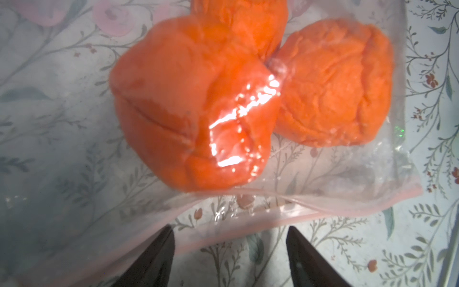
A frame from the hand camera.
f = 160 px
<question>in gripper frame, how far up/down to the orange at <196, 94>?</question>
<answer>Up: 2.9 in</answer>
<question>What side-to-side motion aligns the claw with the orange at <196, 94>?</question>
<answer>Left: 0.5 in</answer>
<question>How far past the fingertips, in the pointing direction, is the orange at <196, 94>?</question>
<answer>0.3 in</answer>
